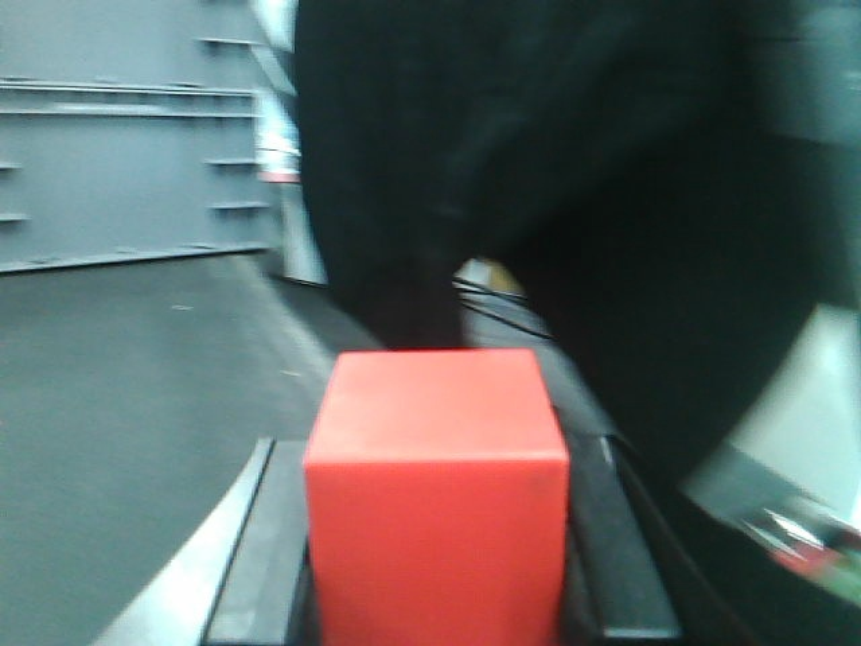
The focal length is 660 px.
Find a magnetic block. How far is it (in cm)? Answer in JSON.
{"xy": [437, 491], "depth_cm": 8.1}
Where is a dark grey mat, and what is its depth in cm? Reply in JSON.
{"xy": [121, 390], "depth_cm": 66.3}
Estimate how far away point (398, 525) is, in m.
0.082
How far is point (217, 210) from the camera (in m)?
1.089
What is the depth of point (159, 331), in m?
0.817
